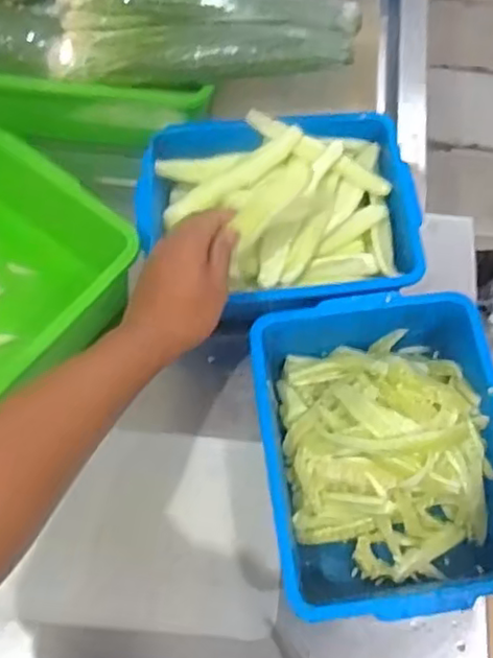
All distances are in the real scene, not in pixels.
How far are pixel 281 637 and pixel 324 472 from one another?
0.16m

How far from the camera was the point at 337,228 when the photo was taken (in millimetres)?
757

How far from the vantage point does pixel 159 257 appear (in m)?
0.59

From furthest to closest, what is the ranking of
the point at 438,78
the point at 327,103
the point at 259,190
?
the point at 438,78
the point at 327,103
the point at 259,190

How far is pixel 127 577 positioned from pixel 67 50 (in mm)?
581

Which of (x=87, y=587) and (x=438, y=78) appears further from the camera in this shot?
(x=438, y=78)

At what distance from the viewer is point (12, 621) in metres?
0.65

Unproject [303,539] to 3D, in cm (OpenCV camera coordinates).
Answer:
(5.9, 21.5, 68.4)

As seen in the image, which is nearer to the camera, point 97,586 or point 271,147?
point 97,586

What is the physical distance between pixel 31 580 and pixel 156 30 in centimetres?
59.6

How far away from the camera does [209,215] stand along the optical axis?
24.56 inches

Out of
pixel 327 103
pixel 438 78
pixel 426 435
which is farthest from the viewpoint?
pixel 438 78

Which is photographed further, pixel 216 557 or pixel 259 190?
pixel 259 190

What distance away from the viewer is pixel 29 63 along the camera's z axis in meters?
0.84

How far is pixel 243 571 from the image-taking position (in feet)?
2.24

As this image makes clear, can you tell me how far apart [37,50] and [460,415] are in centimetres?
64.1

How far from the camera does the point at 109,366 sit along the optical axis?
50.2cm

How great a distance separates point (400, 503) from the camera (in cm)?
66.9

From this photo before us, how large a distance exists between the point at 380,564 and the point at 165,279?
13.98 inches

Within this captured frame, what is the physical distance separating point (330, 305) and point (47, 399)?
0.34m

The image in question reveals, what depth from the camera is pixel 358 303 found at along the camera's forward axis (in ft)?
2.33

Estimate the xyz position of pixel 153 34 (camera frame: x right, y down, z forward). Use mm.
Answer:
(-103, -328, 770)

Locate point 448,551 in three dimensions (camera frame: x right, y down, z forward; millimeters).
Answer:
(208, 229, 679)
